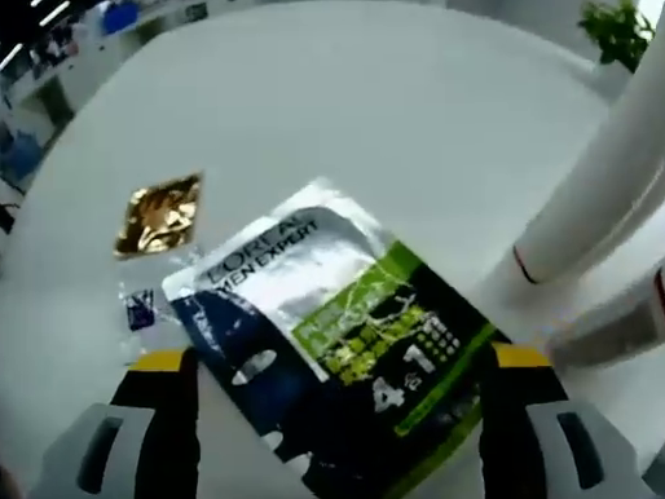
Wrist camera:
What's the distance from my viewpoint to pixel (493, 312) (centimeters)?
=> 12.6
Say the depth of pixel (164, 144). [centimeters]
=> 20.3
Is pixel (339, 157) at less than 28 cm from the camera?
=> Yes
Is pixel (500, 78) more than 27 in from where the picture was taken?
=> No
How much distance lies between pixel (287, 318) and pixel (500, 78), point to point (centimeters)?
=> 41.9
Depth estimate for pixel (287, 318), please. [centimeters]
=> 12.7
